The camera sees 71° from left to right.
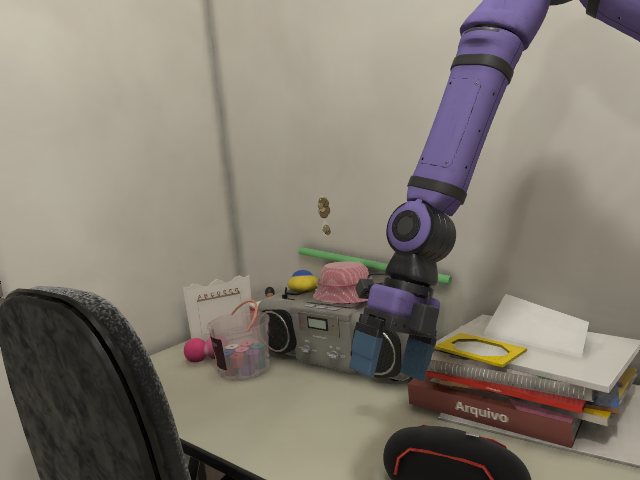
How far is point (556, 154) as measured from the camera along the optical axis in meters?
0.922

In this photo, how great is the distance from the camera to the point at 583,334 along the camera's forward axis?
0.829 m

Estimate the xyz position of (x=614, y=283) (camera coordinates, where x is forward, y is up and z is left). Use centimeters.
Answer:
(89.8, -8.6, -58.5)

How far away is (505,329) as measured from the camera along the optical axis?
91.1 centimetres

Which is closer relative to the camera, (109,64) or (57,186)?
(57,186)

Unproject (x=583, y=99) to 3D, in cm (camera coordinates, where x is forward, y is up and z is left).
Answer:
(87.8, 27.3, -51.1)

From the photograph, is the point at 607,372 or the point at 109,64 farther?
the point at 109,64

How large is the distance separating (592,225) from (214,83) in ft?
3.856

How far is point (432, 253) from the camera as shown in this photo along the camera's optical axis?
60.5 cm

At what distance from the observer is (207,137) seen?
4.835 feet

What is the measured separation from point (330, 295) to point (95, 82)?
0.829 meters

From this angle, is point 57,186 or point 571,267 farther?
point 57,186

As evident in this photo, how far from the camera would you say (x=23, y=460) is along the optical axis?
106.9cm

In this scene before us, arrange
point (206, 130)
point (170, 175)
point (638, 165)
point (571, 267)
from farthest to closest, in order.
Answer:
point (206, 130) → point (170, 175) → point (571, 267) → point (638, 165)

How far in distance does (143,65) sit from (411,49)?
757mm

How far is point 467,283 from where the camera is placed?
1.085 metres

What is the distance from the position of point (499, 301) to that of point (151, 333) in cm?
96.0

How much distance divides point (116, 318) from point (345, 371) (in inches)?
23.74

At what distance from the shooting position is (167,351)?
132.2 centimetres

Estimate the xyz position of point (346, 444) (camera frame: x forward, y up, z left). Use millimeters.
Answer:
(787, -356, -46)

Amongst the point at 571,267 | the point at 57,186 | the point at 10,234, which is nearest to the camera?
the point at 571,267

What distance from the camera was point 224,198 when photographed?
5.029ft

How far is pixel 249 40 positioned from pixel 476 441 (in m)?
1.244
